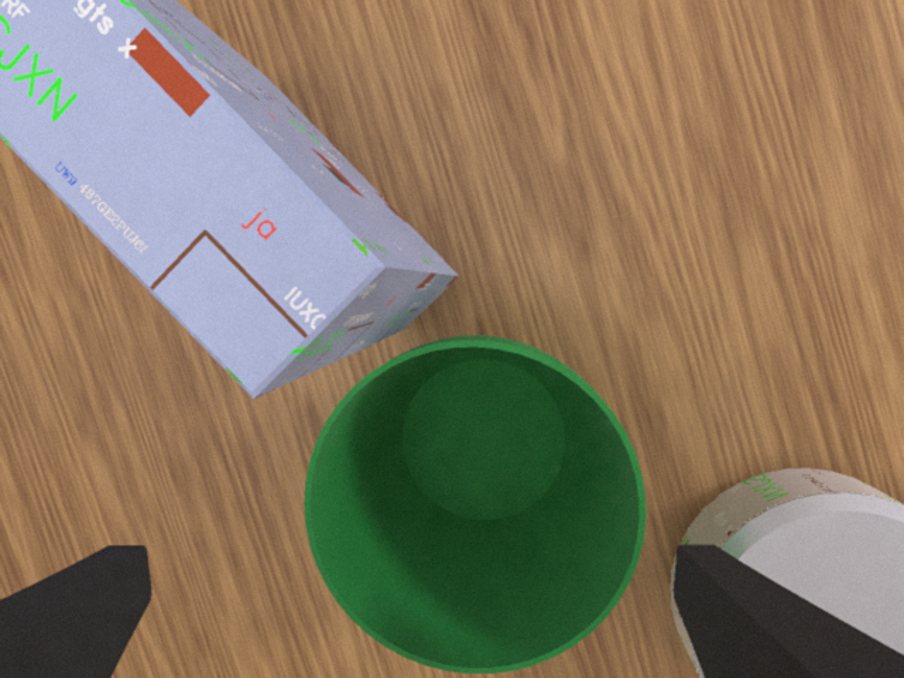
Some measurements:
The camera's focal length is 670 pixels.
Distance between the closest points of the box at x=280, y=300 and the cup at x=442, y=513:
0.6cm
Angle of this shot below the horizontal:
83 deg
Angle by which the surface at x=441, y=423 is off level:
0 deg
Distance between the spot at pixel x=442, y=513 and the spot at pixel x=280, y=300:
15.4cm
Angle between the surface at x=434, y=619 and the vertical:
3 deg
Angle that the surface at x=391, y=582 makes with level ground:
86 deg
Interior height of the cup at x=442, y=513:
7.1cm
